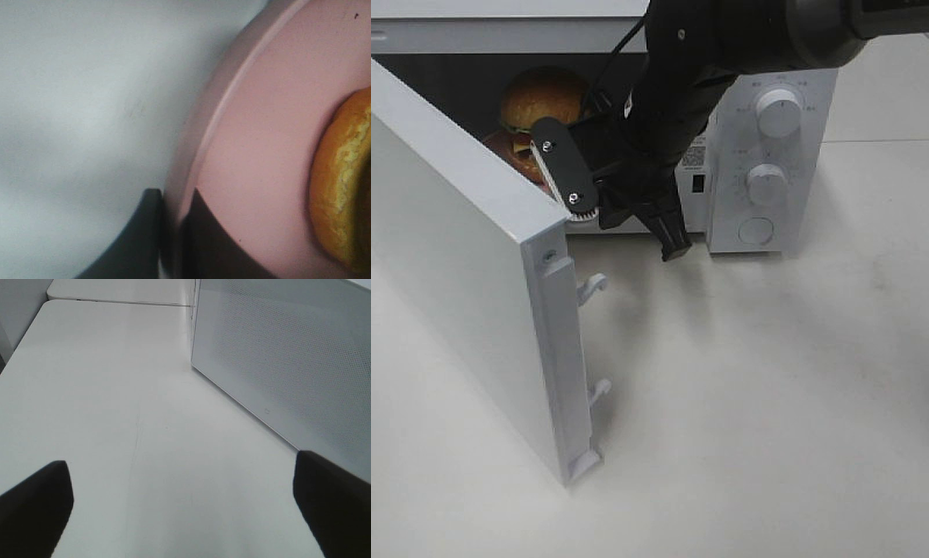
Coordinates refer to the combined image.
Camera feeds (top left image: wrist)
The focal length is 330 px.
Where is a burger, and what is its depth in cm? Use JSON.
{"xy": [346, 179], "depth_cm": 14.2}
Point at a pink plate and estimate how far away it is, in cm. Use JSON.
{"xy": [253, 146], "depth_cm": 13.2}
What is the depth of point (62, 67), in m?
0.181
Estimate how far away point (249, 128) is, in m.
0.129
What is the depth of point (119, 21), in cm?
19.0
